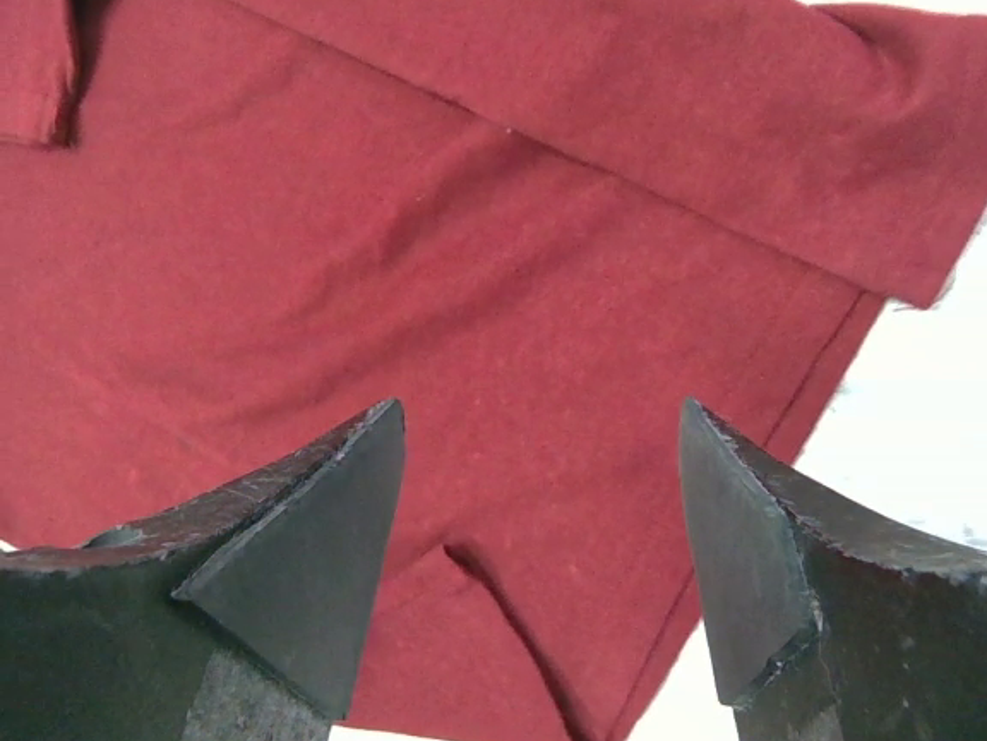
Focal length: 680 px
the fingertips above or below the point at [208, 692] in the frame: above
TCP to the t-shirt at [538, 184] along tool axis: 12 cm
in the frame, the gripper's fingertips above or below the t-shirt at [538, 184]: below
